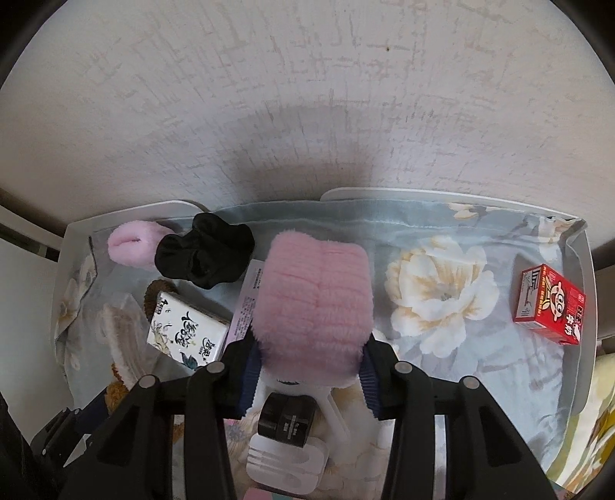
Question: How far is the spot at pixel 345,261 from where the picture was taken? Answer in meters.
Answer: ~0.115 meters

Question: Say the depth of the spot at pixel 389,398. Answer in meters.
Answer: ~0.064 meters

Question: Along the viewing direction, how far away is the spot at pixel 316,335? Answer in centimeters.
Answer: ~9.7 centimeters

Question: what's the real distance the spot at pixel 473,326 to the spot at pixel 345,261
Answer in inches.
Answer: ~7.3 inches

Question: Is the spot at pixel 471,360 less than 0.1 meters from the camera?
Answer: no

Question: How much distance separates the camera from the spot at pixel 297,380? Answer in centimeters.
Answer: ~10.4 centimeters

